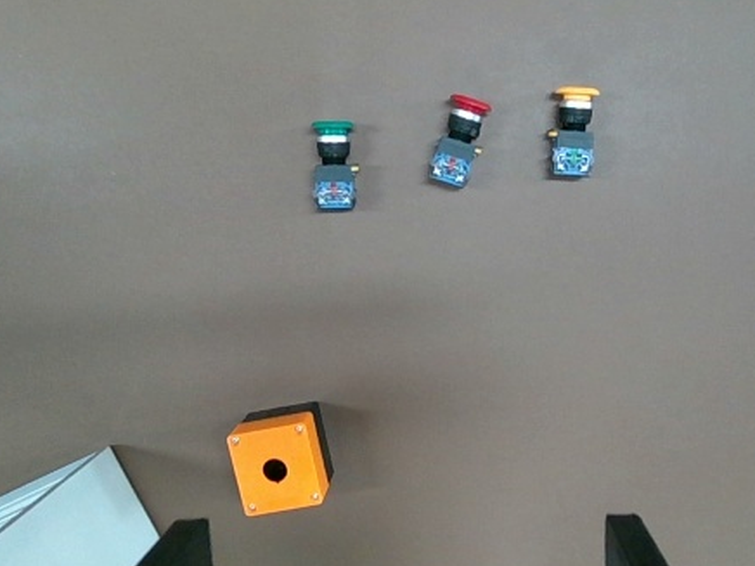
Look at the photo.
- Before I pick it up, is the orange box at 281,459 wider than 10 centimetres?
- no
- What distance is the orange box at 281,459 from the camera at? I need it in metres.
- It's about 0.59 metres away.
